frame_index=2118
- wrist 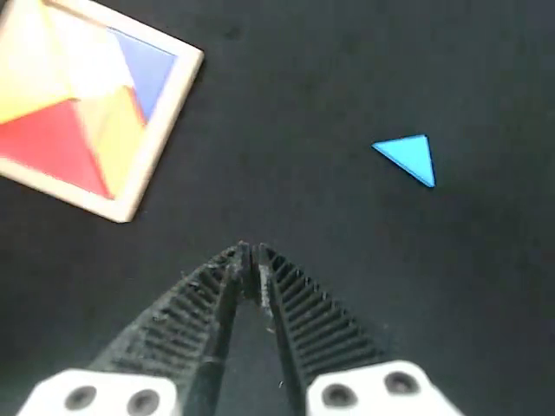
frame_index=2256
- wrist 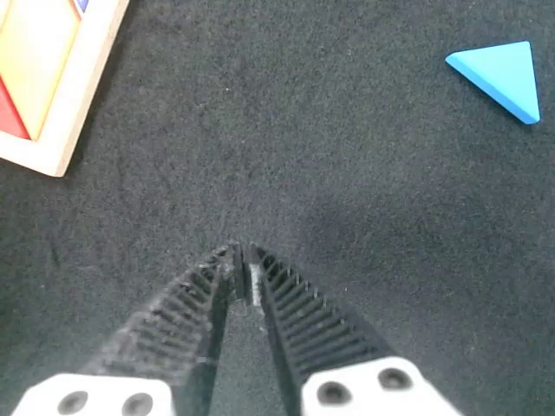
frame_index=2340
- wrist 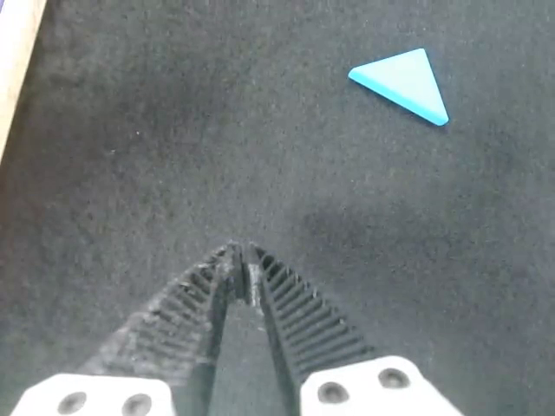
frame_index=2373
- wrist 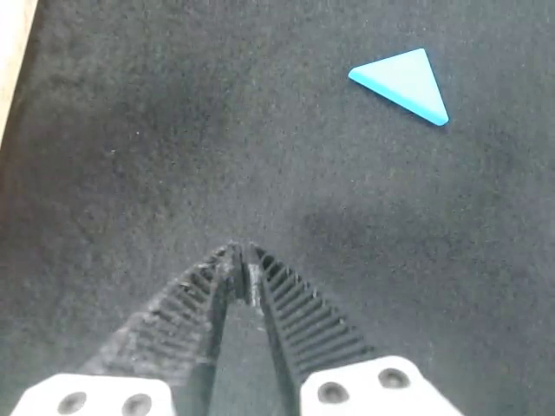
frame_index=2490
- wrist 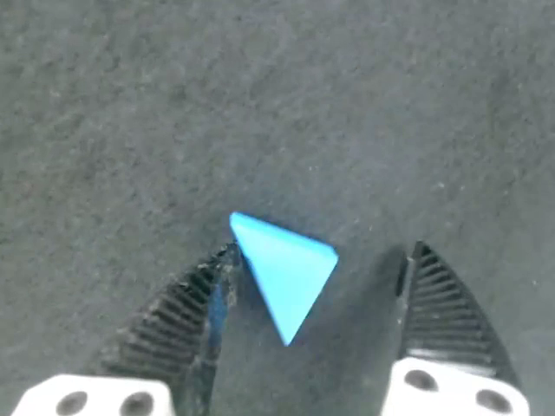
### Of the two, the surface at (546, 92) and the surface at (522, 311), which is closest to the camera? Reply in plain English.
Comparing the surface at (546, 92) with the surface at (522, 311), the nearer to the camera is the surface at (546, 92).

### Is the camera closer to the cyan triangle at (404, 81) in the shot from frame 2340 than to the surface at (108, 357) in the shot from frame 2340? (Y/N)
N

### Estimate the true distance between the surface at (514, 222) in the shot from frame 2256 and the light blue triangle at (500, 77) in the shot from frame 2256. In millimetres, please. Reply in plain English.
The light blue triangle at (500, 77) in the shot from frame 2256 lies at a distance from the surface at (514, 222) in the shot from frame 2256 of about 66 millimetres.

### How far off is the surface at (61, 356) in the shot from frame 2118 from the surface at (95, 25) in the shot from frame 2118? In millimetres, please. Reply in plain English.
The straight-line distance between the surface at (95, 25) in the shot from frame 2118 and the surface at (61, 356) in the shot from frame 2118 is 222 millimetres.

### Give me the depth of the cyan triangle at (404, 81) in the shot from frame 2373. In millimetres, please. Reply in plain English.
From the lens, the cyan triangle at (404, 81) in the shot from frame 2373 is about 176 millimetres away.

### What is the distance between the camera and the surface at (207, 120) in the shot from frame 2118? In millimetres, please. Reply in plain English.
Looking through the camera, the surface at (207, 120) in the shot from frame 2118 is about 271 millimetres away.

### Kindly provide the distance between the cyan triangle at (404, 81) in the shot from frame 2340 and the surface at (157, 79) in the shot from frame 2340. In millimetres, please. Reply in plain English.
The distance from the cyan triangle at (404, 81) in the shot from frame 2340 to the surface at (157, 79) in the shot from frame 2340 is 109 millimetres.

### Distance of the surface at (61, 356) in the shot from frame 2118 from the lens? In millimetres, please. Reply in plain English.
From the lens, the surface at (61, 356) in the shot from frame 2118 is about 265 millimetres away.

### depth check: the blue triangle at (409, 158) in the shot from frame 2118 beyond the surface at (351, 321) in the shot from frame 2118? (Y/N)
Y

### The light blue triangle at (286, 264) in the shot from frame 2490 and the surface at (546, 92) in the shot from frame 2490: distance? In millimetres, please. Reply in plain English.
Measured in 3D, the distance from the light blue triangle at (286, 264) in the shot from frame 2490 to the surface at (546, 92) in the shot from frame 2490 is 96 millimetres.

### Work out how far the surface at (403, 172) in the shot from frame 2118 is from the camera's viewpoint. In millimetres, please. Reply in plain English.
The surface at (403, 172) in the shot from frame 2118 lies at roughly 284 millimetres from the camera.

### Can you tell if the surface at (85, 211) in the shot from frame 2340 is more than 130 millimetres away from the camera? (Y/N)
Y

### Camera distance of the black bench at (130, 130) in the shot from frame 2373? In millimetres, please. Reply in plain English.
The distance between the lens and the black bench at (130, 130) in the shot from frame 2373 is 171 millimetres.

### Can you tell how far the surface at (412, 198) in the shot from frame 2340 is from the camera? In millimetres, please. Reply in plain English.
The camera sees the surface at (412, 198) in the shot from frame 2340 at a depth of 181 millimetres.

